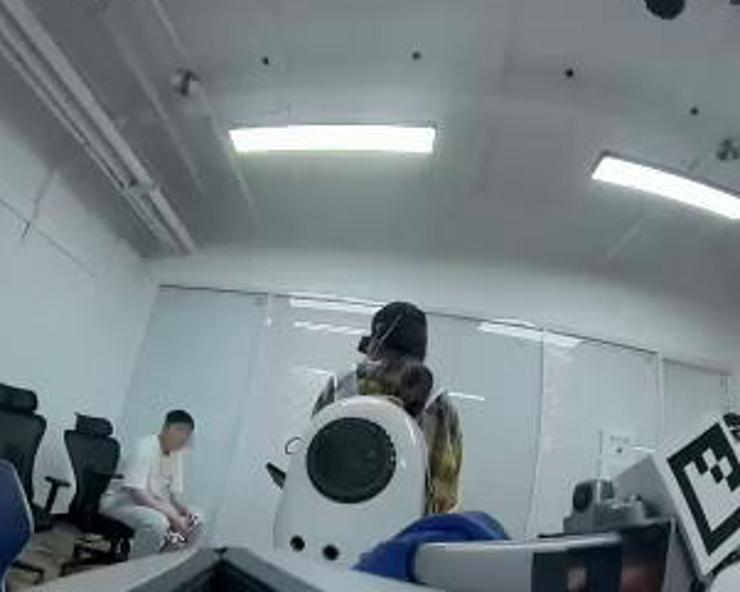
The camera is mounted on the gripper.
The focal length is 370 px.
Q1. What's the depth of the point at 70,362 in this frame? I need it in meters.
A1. About 2.194 m.

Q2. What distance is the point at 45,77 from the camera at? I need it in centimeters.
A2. About 147.4 cm.

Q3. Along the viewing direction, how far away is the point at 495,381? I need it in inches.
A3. About 116.6 in.

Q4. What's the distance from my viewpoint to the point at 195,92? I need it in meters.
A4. About 1.890 m.

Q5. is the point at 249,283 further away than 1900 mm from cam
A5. Yes.

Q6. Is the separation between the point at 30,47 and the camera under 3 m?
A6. Yes.

